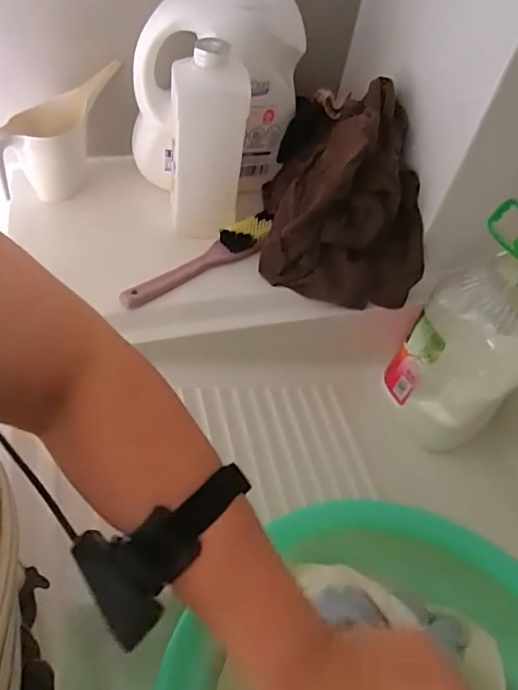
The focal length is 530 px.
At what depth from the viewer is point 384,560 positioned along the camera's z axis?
487mm

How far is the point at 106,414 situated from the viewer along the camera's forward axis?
1.086 ft

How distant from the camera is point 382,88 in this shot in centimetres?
55.6

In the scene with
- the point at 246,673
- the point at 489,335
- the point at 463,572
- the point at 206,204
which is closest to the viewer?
the point at 246,673

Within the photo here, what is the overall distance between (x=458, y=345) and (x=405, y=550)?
19.9 cm

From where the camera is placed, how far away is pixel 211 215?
0.63m

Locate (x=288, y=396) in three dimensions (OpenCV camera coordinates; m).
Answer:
(0.032, 0.056, 0.647)

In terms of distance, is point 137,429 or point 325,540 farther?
point 325,540

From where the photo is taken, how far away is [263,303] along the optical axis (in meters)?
0.61

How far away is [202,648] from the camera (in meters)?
0.47

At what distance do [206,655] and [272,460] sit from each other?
20.5 centimetres

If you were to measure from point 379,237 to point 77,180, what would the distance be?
404 mm

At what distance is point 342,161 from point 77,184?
0.36 m

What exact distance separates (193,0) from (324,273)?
0.33 m

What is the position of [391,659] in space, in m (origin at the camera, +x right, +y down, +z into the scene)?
(0.072, 0.173, 0.337)

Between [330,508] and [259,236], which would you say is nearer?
[330,508]

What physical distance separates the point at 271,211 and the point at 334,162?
0.11 m

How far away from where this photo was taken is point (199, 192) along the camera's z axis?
61.2cm

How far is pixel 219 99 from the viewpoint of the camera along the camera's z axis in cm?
50.9

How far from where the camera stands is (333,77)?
0.80 metres

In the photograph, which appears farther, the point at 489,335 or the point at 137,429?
the point at 489,335

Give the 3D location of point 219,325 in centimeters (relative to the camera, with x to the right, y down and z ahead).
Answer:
(-4.6, -2.5, 59.5)

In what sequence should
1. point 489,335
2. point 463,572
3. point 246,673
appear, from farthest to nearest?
point 489,335 > point 463,572 > point 246,673
